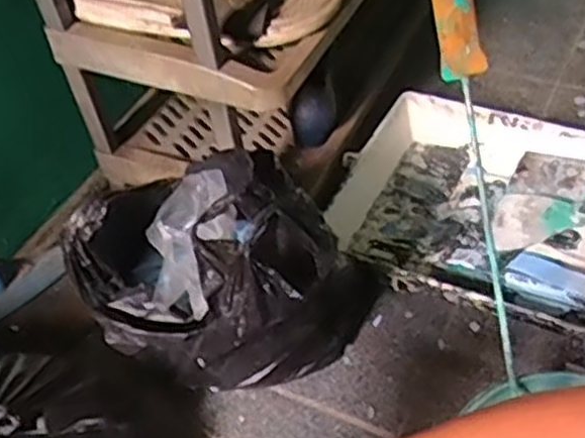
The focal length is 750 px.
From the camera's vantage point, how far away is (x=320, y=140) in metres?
0.919

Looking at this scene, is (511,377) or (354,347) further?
(354,347)

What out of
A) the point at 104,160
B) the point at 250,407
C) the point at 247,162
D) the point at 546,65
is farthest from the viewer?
the point at 546,65

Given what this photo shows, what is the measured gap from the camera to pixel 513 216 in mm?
866

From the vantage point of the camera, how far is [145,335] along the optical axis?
2.201ft

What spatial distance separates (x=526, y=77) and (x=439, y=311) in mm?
461

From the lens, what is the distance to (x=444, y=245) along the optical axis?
872mm

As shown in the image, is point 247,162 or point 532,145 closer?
point 247,162

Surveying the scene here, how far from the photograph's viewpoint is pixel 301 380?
797 millimetres

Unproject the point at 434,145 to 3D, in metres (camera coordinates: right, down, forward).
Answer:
(0.192, -0.099, 1.004)

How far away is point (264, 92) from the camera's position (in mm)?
720

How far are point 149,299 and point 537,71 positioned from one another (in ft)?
2.337

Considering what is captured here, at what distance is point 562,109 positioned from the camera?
1059mm

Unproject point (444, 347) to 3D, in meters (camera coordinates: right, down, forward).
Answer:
(0.163, 0.139, 0.803)

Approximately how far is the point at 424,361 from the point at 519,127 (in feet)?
1.119

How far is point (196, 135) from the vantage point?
3.116 ft

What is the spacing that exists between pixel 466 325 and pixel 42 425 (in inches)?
17.64

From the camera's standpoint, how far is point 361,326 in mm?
836

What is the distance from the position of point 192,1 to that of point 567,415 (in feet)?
1.666

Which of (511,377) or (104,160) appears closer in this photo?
(511,377)

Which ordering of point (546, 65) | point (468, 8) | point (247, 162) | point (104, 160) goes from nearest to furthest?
point (468, 8)
point (247, 162)
point (104, 160)
point (546, 65)

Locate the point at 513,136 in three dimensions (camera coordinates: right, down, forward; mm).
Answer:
(283, -105, 947)

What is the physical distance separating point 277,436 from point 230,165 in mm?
278
